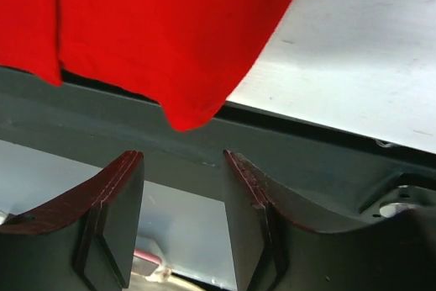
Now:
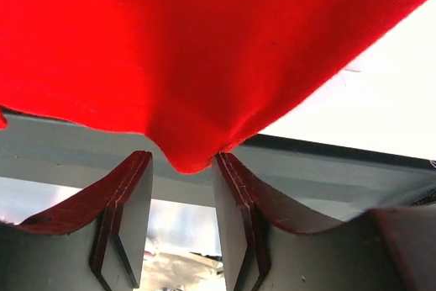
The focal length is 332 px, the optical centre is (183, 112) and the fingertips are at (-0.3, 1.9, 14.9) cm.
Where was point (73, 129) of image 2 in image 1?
[110, 100]
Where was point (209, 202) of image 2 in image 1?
[218, 198]
